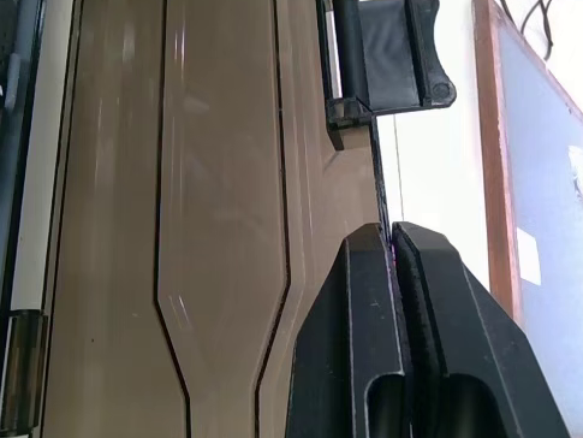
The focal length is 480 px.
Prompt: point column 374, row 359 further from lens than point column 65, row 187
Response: no

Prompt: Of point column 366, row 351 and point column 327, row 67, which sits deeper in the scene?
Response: Looking at point column 366, row 351 and point column 327, row 67, the one further back is point column 327, row 67.

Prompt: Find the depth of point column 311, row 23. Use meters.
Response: The camera sees point column 311, row 23 at a depth of 0.136 meters.

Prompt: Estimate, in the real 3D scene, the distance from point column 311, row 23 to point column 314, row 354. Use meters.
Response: The distance of point column 311, row 23 from point column 314, row 354 is about 0.104 meters.

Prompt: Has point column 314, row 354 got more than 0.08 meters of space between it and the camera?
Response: no

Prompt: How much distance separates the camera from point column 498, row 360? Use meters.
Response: Seen from the camera, point column 498, row 360 lies at a depth of 0.061 meters.

